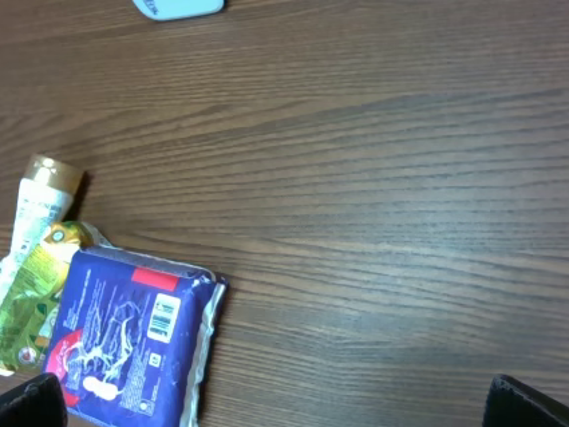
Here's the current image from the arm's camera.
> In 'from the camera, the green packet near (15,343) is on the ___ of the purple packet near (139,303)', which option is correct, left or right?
left
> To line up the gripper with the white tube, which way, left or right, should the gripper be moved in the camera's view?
left
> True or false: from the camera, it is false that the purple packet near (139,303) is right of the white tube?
false
